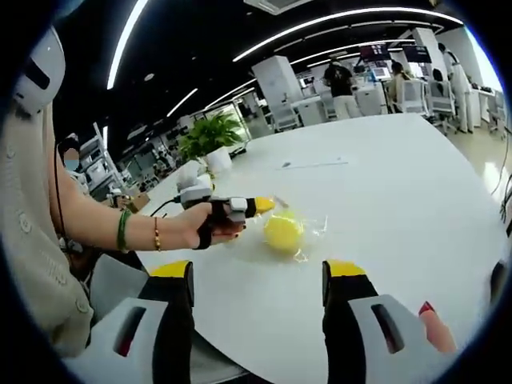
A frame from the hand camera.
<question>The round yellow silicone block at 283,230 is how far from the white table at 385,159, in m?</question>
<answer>0.395</answer>
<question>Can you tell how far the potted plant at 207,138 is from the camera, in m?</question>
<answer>0.826</answer>
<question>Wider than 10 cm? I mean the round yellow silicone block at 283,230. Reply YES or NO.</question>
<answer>NO</answer>
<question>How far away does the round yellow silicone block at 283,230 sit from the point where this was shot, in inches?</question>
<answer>11.2</answer>
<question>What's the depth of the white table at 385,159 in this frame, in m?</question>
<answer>0.399</answer>
